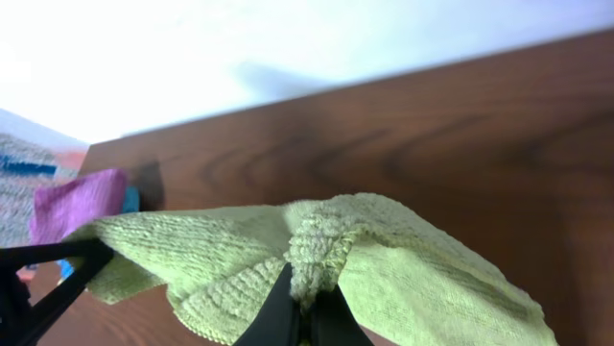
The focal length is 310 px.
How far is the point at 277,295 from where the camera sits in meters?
0.075

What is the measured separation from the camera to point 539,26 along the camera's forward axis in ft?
0.876

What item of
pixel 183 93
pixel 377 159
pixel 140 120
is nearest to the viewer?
pixel 377 159

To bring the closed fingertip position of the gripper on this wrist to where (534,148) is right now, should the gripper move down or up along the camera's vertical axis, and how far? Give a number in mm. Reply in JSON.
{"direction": "up", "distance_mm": 53}

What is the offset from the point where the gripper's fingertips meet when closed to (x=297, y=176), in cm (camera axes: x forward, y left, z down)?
(27.3, 0.7, -2.9)

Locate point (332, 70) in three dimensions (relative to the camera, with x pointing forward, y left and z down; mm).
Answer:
(381, -35, -124)

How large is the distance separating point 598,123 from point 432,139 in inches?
4.53

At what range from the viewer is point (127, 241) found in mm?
196

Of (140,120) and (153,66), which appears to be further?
(140,120)

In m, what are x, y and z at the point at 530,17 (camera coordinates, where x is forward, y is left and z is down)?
(0.266, -0.195, -0.133)

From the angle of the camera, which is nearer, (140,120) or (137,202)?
(137,202)

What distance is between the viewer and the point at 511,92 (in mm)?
265

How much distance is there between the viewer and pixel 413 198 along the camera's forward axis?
0.921ft

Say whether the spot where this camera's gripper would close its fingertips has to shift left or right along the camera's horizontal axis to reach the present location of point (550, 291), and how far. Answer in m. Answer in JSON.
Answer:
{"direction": "right", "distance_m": 0.165}

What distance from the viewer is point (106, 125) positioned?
0.702 m

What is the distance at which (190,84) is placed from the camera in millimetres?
484

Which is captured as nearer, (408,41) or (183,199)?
(408,41)

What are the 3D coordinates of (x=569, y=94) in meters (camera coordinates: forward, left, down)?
(0.241, -0.207, -0.060)

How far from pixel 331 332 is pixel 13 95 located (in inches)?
36.37

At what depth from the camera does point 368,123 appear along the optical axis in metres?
0.338

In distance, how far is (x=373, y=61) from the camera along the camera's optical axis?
353 millimetres

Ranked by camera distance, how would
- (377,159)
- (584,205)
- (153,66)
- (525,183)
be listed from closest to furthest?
(584,205) < (525,183) < (377,159) < (153,66)

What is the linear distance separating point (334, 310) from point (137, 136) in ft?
2.320

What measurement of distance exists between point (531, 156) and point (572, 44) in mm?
101

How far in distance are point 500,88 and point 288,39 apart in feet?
0.738

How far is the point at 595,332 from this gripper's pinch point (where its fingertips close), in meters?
0.210

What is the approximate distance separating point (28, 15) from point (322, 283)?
1.885ft
